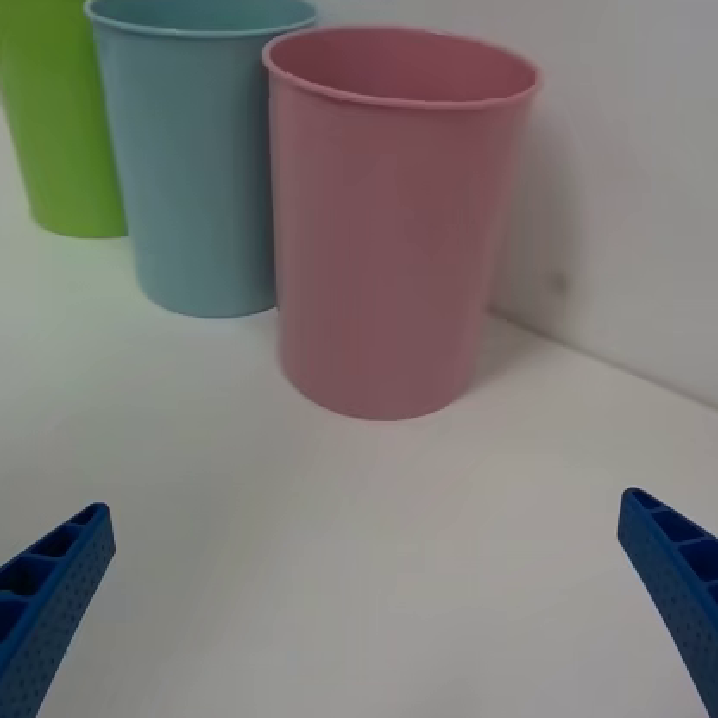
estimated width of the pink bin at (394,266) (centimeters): 14
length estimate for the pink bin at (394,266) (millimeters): 266
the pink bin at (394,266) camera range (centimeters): 40
